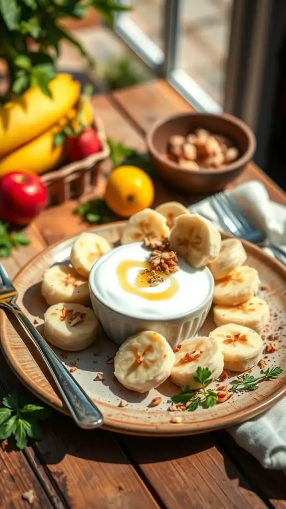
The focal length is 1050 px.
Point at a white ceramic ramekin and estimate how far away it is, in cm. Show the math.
Pixel: (158, 324)
Endpoints: (93, 308), (203, 321)
Apparent size = sqrt((203 - 93)^2 + (321 - 308)^2) = 111 px
Actual size: about 8.3 cm
Distance from the camera = focal length * actual size / apparent size = 1050 * 8.3 / 111 = 78.5 cm
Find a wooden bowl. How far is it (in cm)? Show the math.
Pixel: (202, 174)
Endpoints: (148, 152), (255, 147)
Apparent size = sqrt((255 - 148)^2 + (152 - 147)^2) = 107 px
Actual size: about 10.4 cm
Distance from the camera = focal length * actual size / apparent size = 1050 * 10.4 / 107 = 102.1 cm
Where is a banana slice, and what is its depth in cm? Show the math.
Pixel: (143, 361)
Endpoints: (122, 384), (164, 338)
Apparent size = sqrt((164 - 122)^2 + (384 - 338)^2) = 62 px
Actual size: about 4.5 cm
Distance from the camera = focal length * actual size / apparent size = 1050 * 4.5 / 62 = 76.2 cm
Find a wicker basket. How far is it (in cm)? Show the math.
Pixel: (76, 172)
Endpoints: (48, 204), (106, 135)
Apparent size = sqrt((106 - 48)^2 + (204 - 135)^2) = 90 px
Actual size: about 8.5 cm
Distance from the camera = focal length * actual size / apparent size = 1050 * 8.5 / 90 = 99.2 cm
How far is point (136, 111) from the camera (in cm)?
115.8
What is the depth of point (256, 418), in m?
0.76
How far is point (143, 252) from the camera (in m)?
0.83
